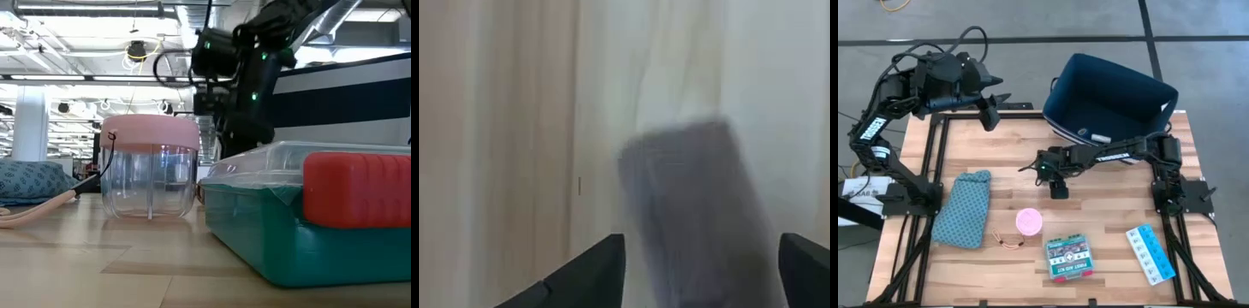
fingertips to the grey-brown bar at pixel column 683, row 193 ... 0.2 inches to the left, 0.2 inches up, 1.1 inches forward
